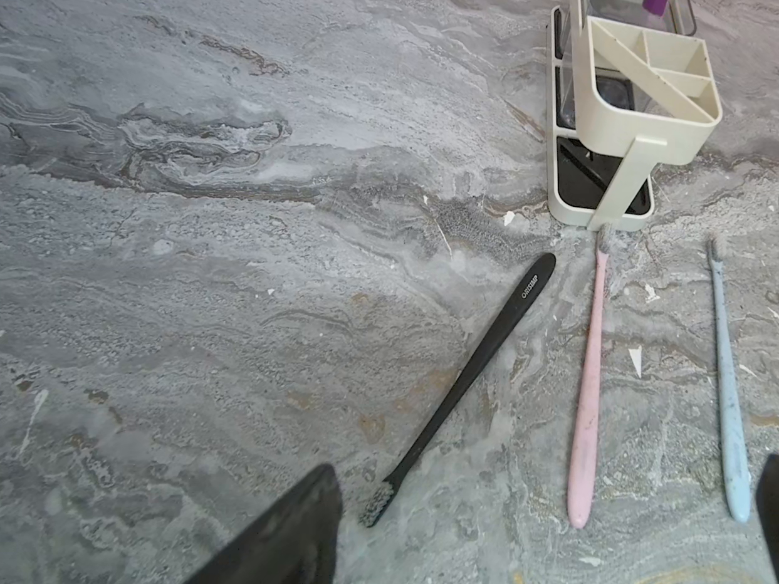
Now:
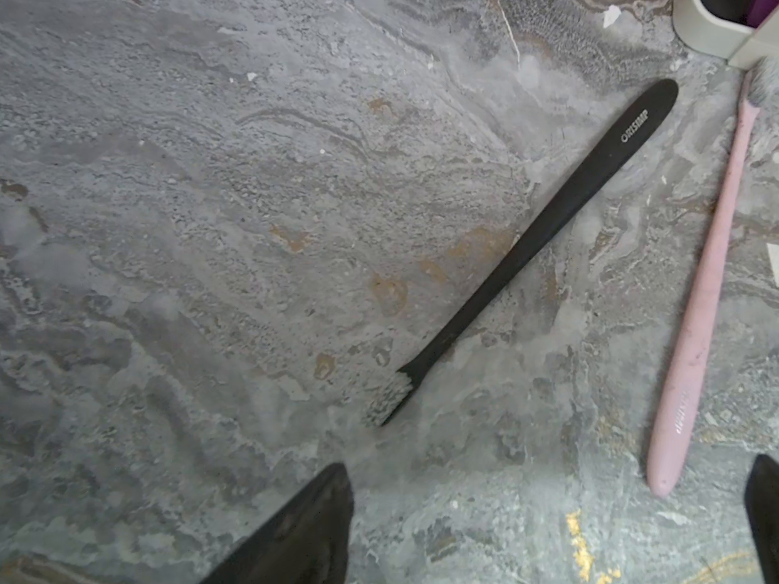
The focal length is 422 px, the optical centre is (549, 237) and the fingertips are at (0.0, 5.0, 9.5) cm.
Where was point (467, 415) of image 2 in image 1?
[433, 508]
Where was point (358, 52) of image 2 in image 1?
[343, 265]
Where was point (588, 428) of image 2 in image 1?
[522, 503]
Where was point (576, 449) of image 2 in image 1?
[515, 520]
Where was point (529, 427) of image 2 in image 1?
[479, 509]
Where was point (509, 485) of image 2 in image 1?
[468, 558]
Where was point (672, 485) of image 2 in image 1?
[585, 527]
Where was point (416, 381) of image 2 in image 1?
[395, 488]
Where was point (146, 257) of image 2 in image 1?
[195, 430]
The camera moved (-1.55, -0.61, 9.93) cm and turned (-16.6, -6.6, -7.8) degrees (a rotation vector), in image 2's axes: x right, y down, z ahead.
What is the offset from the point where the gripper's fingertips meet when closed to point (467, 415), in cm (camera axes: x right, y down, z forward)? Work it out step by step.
Same point in image 1: (433, 508)
Lens distortion: small, but non-square pixels can throw off triangulation
Estimated depth ≈ 16.2 cm
Right of the camera ≈ -3.1 cm
Down from the camera ≈ 6.4 cm
Offset = (right, down, depth) - fingertips = (-3.1, 6.4, 16.2) - (0.0, 5.0, 9.5) = (-3.1, 1.4, 6.7) cm
Would closing now pinch that exact spot? no
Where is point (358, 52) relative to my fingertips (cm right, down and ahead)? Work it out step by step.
Same point in image 1: (343, 265)
Lens distortion: small, but non-square pixels can throw off triangulation
Estimated depth ≈ 18.1 cm
Right of the camera ≈ -8.2 cm
Down from the camera ≈ -7.4 cm
Offset = (right, down, depth) - fingertips = (-8.2, -7.4, 18.1) - (0.0, 5.0, 9.5) = (-8.2, -12.4, 8.6) cm
Would closing now pinch that exact spot? no
